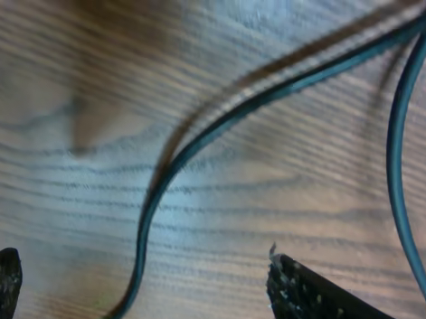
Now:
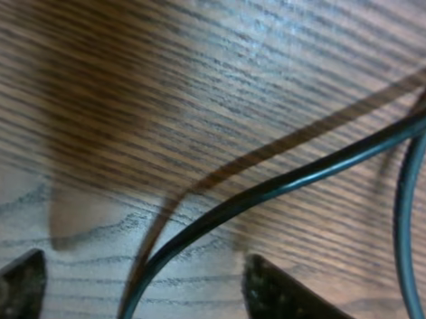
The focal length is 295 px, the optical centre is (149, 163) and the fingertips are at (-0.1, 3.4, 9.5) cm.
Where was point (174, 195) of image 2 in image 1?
[191, 108]
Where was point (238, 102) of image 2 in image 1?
[252, 18]
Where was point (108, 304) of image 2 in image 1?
[132, 210]
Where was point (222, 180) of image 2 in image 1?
[235, 93]
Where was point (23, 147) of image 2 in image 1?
[61, 62]
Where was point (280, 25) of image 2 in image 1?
out of view
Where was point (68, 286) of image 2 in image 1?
[97, 193]
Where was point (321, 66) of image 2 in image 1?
out of view
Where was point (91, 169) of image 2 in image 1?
[120, 82]
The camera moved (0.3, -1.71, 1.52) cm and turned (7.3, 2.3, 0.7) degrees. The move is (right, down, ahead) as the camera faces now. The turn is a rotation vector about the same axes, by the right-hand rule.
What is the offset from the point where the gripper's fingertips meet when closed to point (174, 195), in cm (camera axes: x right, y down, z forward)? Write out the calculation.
Same point in image 1: (191, 108)
Lens distortion: small
With the camera's turn undone = (191, 108) rotated by (-7.3, -2.3, -0.7) degrees = (178, 146)
Shift in y = 146 - 195 = -49 px
Pixels from centre = 146 - 163 = -17 px
Depth = (focal length × move down - pixels from centre × move ahead) / shift = (295 × (-1.71) - (-17) × 1.52) / (-49) = (-504.45 - (-25.84)) / (-49) = -478.61 / (-49) = 9.8 cm
Right of the camera = (x - centre x) × depth / focal length = (174 - 149) × 9.8 / 295 = 0.8 cm
Down from the camera = (y - centre y) × depth / focal length = (195 - 163) × 9.8 / 295 = 1.1 cm
From the fingertips = (right, down, depth) - fingertips = (0.8, 1.1, 9.8) - (-0.1, 3.4, 9.5) = (0.9, -2.3, 0.3) cm
Between the fingers? no
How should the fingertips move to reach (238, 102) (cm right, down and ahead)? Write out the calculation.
Same point in image 1: (252, 18)
Lens distortion: small
With the camera's turn undone = (252, 18) rotated by (-7.3, -2.3, -0.7) degrees = (233, 63)
Shift in y = 63 - 102 = -39 px
Pixels from centre = 63 - 163 = -100 px
Depth = (focal length × move down - pixels from centre × move ahead) / shift = (295 × (-1.71) - (-100) × 1.52) / (-39) = (-504.45 - (-152)) / (-39) = -352.45 / (-39) = 9.0 cm
Right of the camera = (x - centre x) × depth / focal length = (238 - 149) × 9.0 / 295 = 2.7 cm
Down from the camera = (y - centre y) × depth / focal length = (102 - 163) × 9.0 / 295 = -1.9 cm
From the fingertips = (right, down, depth) - fingertips = (2.7, -1.9, 9.0) - (-0.1, 3.4, 9.5) = (2.8, -5.3, -0.5) cm
Between the fingers? no
